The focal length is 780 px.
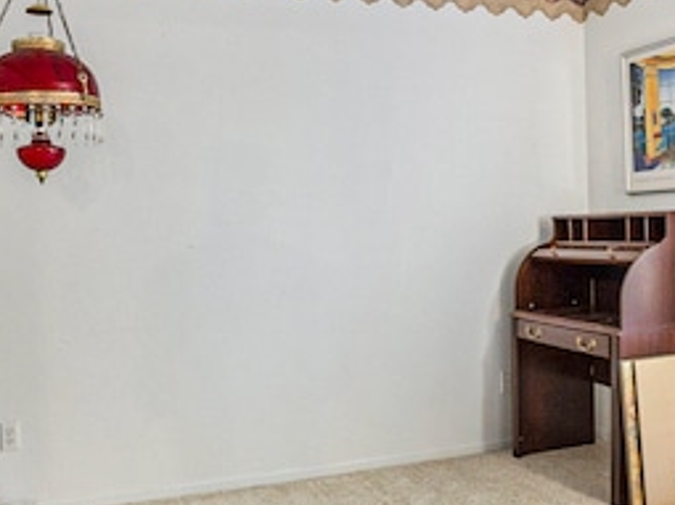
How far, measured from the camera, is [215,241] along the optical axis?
3667 mm

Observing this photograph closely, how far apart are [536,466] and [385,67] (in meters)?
2.15

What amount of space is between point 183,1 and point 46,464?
2163 mm

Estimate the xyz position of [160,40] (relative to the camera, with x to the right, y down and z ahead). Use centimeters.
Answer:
(-81, -97, 355)

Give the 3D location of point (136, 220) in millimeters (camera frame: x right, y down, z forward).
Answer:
(-910, -147, 3544)

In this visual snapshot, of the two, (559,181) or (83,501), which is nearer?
(83,501)

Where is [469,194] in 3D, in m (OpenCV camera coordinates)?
(0.70, -0.31, 4.10)

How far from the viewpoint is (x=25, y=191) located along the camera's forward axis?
3.39 metres

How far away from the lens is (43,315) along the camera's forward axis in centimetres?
342

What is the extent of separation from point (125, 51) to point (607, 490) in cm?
292

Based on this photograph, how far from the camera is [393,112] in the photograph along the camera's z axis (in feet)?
12.9

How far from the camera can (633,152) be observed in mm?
3989

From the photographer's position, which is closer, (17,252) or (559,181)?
(17,252)

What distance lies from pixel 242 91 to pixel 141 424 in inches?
63.5

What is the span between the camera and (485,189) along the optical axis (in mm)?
4132

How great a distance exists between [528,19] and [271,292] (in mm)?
2051

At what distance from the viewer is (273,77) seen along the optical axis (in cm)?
373

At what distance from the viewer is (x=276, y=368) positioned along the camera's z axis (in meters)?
3.77

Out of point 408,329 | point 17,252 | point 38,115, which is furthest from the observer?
point 408,329

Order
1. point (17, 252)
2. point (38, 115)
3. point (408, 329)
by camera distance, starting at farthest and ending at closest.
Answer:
point (408, 329) → point (17, 252) → point (38, 115)

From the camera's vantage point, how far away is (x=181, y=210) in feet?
11.8

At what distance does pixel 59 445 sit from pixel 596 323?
2461mm

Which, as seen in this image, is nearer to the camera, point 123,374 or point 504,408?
point 123,374
